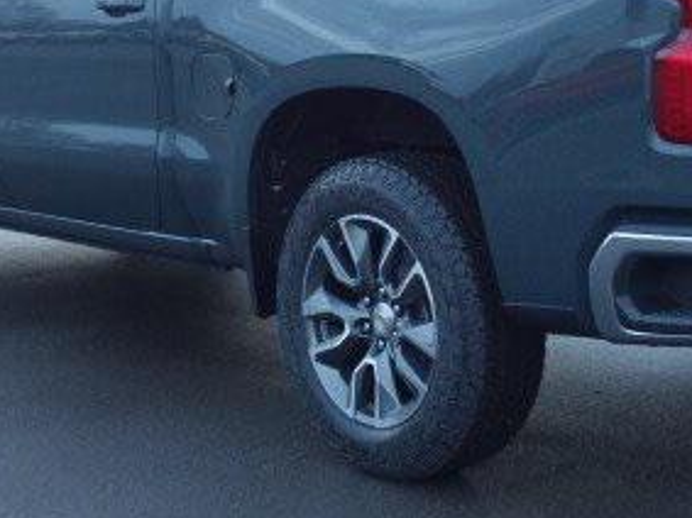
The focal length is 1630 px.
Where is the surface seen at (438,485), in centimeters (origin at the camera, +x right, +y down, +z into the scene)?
(24, 59, 430)

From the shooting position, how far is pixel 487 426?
408 centimetres

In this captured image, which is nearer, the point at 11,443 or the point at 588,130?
the point at 588,130

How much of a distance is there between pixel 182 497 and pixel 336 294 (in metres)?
0.67

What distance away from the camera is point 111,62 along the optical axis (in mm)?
5028

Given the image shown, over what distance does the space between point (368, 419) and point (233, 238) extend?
0.71 metres

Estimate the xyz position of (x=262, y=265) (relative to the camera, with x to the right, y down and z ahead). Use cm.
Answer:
(-24, 2, 473)

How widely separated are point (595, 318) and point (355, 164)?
3.03 feet

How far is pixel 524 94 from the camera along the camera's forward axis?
12.3 feet

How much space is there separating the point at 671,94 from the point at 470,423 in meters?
1.02

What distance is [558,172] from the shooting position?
371 cm

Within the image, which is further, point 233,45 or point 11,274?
point 11,274

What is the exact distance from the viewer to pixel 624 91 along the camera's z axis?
3549 millimetres

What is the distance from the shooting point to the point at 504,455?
4.55 meters

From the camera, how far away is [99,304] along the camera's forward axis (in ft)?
21.8

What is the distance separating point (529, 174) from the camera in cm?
377

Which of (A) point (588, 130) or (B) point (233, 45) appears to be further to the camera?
(B) point (233, 45)

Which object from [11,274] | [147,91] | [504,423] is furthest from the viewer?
[11,274]

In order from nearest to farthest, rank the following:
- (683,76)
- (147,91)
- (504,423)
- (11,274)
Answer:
(683,76) → (504,423) → (147,91) → (11,274)

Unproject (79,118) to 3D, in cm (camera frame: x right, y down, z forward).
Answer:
(-84, -45, 519)

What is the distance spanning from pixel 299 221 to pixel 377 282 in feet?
0.96

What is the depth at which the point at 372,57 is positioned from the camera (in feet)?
13.4

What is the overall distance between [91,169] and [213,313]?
1356mm
